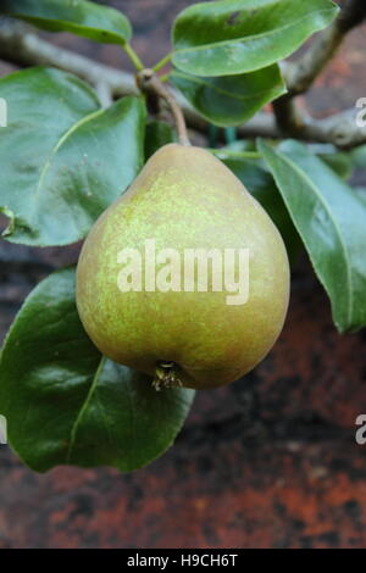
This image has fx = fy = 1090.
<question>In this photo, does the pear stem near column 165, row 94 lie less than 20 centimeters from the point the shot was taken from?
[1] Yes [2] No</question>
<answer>[2]</answer>
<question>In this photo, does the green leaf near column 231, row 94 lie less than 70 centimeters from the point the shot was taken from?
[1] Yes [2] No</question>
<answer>[1]</answer>
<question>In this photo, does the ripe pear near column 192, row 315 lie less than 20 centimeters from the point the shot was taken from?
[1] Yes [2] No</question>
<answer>[2]</answer>
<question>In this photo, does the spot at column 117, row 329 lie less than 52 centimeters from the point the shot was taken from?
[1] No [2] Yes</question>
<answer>[2]</answer>
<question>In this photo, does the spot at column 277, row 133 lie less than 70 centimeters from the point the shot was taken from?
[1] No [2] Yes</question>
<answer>[2]</answer>
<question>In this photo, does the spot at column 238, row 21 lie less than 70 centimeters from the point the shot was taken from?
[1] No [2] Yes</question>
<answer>[2]</answer>
